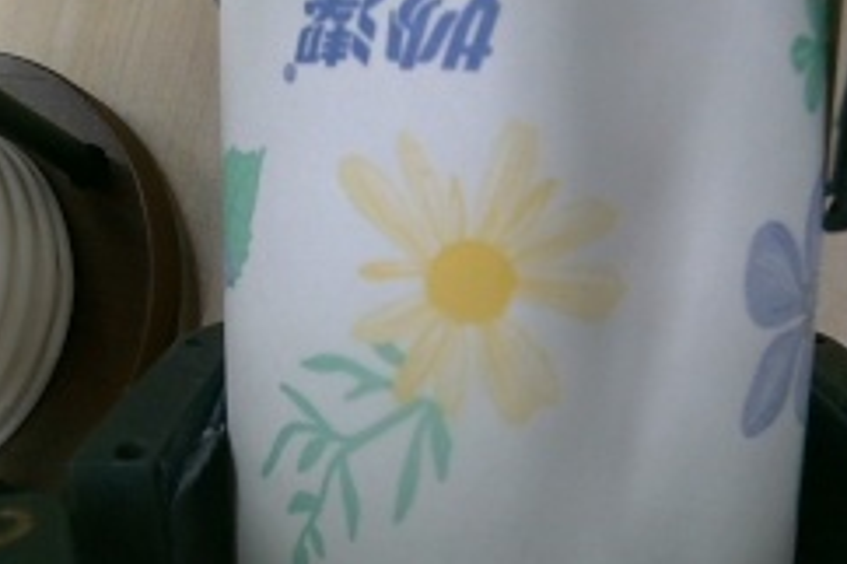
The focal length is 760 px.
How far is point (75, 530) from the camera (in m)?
0.061
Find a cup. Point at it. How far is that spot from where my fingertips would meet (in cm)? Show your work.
Where the fingertips would meet: pixel (488, 369), depth ≈ 11.4 cm
Cup: pixel (523, 68), depth ≈ 4.4 cm
Forward = object depth - fingertip depth = 4.4 - 11.4 = -7.0 cm
Right of the fingertips ≈ -0.4 cm
Down from the fingertips ≈ -2.2 cm
Straight-line distance = √(forward² + right² + down²) = √((-7.0)² + (-0.4)² + (-2.2)²) = 7.3 cm
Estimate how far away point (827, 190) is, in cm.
6.1
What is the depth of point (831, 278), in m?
0.125
